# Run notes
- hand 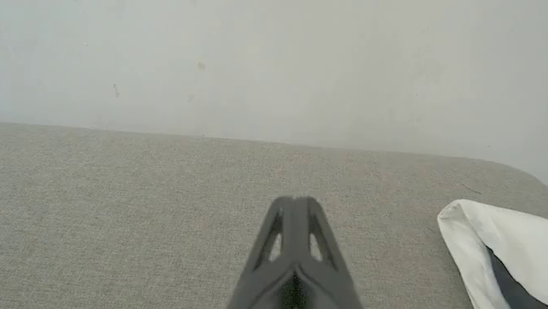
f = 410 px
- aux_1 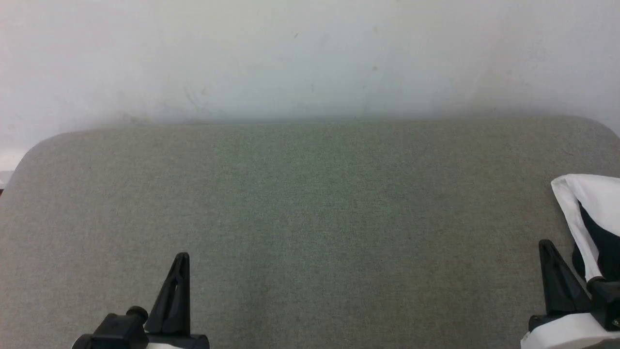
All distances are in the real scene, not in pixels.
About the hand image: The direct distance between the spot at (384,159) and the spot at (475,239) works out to 6.6 in.
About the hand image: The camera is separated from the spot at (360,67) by 21.5 in.
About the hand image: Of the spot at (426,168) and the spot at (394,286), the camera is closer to the spot at (394,286).
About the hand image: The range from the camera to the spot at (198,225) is 12.7 in.
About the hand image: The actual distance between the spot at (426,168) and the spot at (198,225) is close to 10.6 in.
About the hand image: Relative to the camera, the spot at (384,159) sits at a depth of 18.4 in.
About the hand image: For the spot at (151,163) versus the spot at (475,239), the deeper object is the spot at (151,163).
